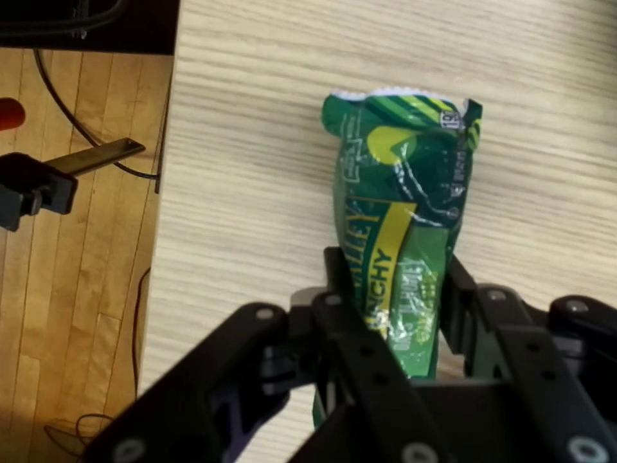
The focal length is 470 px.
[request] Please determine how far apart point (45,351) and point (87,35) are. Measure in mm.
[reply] 952 millimetres
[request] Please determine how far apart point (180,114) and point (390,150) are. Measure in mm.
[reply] 95 millimetres
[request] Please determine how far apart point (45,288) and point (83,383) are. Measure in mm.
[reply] 262 millimetres
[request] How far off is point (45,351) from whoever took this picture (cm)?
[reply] 113.7 centimetres
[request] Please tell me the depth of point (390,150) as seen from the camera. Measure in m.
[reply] 0.135 metres
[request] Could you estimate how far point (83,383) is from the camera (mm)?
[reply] 1158 millimetres
